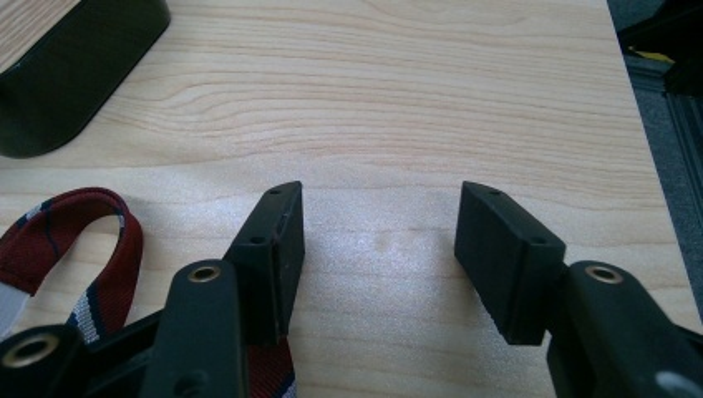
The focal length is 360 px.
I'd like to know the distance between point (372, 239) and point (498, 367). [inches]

1.9 in

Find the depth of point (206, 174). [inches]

4.9 in

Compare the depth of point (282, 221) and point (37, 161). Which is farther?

point (37, 161)

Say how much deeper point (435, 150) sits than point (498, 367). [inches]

1.3 in

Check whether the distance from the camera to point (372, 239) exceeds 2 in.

yes

